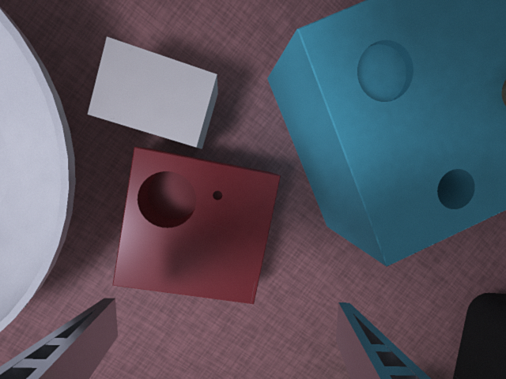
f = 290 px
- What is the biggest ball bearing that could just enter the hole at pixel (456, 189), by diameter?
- 0.016 metres
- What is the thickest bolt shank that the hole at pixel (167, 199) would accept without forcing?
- 0.028 metres
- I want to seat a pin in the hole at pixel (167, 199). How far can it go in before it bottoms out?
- 0.020 metres
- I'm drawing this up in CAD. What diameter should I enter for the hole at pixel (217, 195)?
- 0.005 metres
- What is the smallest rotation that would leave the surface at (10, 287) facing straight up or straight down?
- 45 deg
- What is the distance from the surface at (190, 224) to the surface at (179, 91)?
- 0.063 metres
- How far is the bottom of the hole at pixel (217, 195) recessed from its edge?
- 0.005 metres
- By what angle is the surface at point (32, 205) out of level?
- 31 deg
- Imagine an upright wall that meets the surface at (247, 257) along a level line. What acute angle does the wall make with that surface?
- 90 deg
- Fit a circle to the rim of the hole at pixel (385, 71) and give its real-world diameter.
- 0.022 metres
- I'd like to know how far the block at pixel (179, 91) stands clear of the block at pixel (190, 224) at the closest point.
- 0.005 metres
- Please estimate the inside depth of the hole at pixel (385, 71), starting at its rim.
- 0.004 metres
